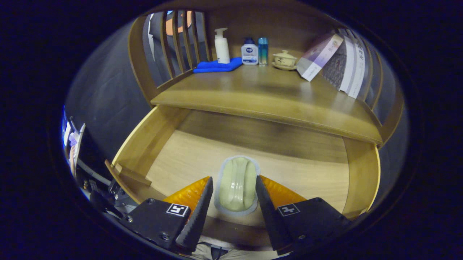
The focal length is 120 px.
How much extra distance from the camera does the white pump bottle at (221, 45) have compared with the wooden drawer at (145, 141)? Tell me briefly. 78 millimeters.
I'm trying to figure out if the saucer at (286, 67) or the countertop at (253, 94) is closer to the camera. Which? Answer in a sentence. That's the countertop.
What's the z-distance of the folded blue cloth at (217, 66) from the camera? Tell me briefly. Around 300 millimeters.
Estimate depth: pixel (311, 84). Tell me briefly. 227 millimeters.
